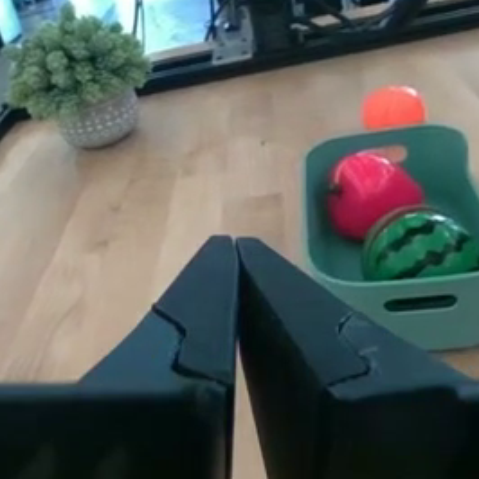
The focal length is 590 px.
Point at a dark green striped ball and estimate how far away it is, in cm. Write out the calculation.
Pixel: (418, 247)
Opposite edges: (362, 248), (473, 238)
Size in pixels = √((473 − 362)² + (248 − 238)²) = 111 px
Real size ≈ 5.7 cm
Distance from the camera = focal length × real size ÷ size in pixels = 590 × 5.7 ÷ 111 = 30.3 cm
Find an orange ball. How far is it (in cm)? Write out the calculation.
Pixel: (393, 103)
Opposite edges: (363, 109), (424, 103)
Size in pixels = √((424 − 363)² + (109 − 103)²) = 61 px
Real size ≈ 4.9 cm
Distance from the camera = focal length × real size ÷ size in pixels = 590 × 4.9 ÷ 61 = 47.4 cm
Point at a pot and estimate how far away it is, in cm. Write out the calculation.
Pixel: (101, 125)
Opposite edges: (65, 139), (137, 109)
Size in pixels = √((137 − 65)² + (139 − 109)²) = 78 px
Real size ≈ 8.2 cm
Distance from the camera = focal length × real size ÷ size in pixels = 590 × 8.2 ÷ 78 = 62.0 cm
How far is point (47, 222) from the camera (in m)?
0.529
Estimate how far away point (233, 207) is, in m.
0.474
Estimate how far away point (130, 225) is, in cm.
48.8
